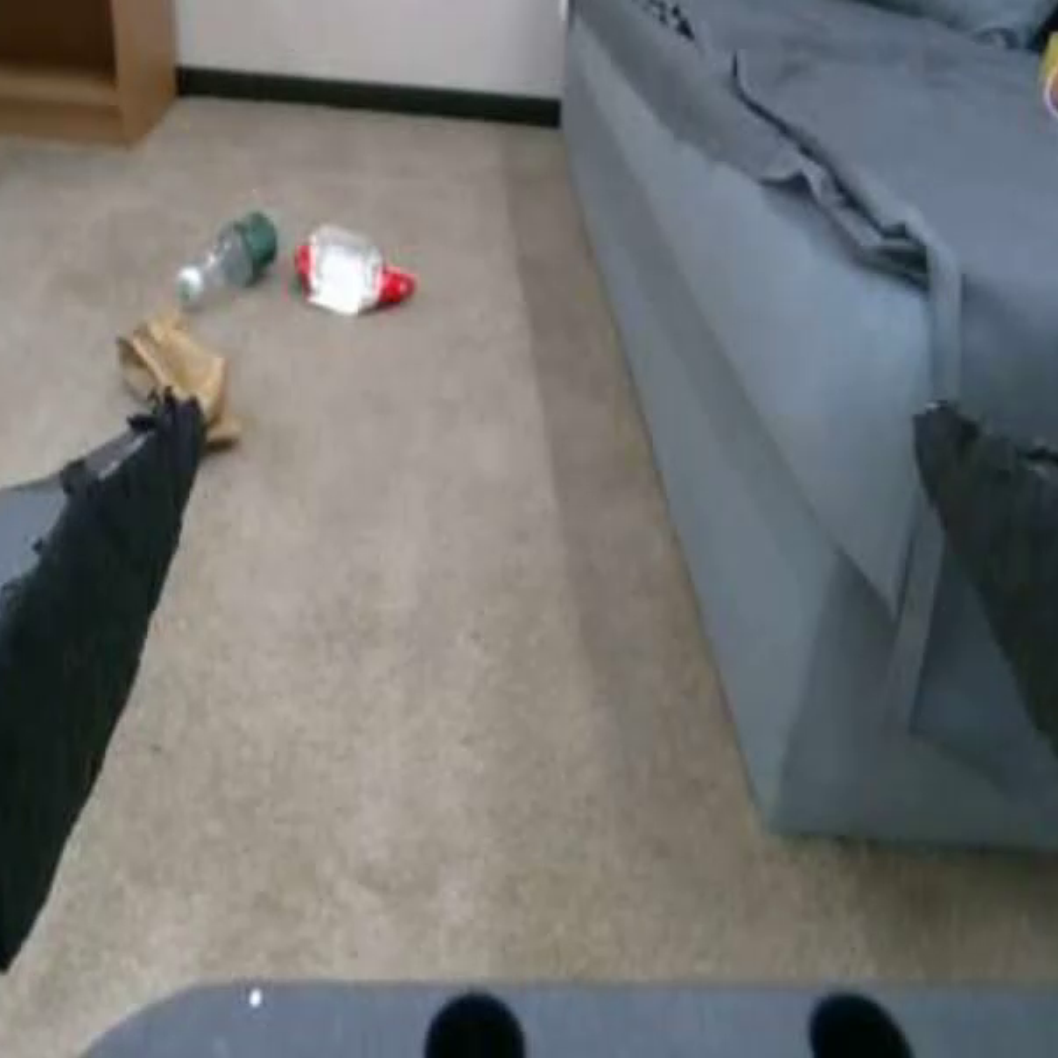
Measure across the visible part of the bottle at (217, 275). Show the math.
Real size ≈ 15.0 cm
Edge pixels: (184, 307), (272, 223)
Size in the image = √((272 − 184)² + (307 − 223)²) = 122 px
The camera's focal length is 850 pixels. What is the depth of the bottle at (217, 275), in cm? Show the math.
Depth = focal length × real size ÷ size in the image = 850 × 15.0 ÷ 122 = 104.5 cm
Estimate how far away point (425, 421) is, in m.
0.94
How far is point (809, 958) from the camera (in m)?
0.53
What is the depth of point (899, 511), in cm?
44.0
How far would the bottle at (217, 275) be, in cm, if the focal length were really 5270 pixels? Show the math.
Depth = focal length × real size ÷ size in the image = 5270 × 15.0 ÷ 122 = 648.0 cm
